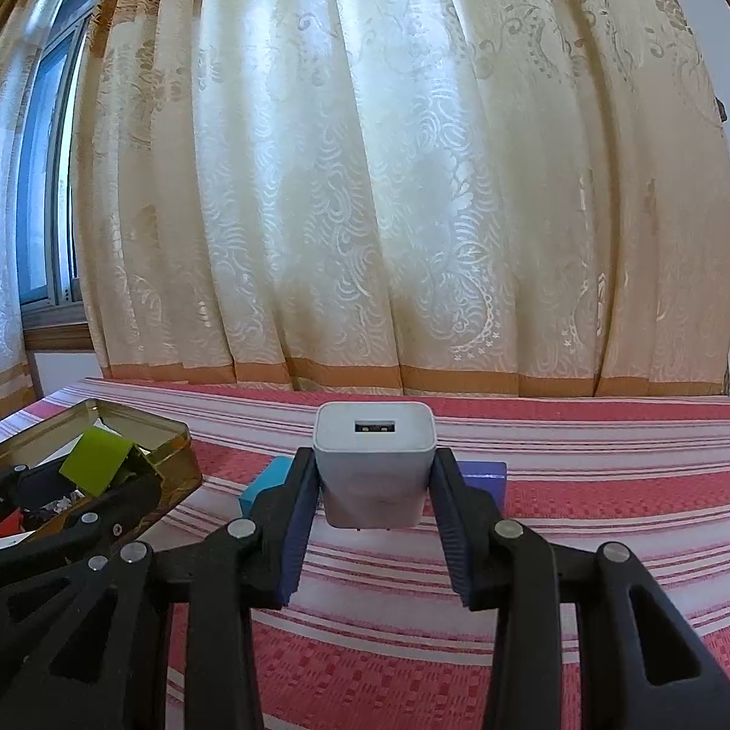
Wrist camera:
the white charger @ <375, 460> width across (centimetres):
3.4
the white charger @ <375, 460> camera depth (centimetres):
10.7
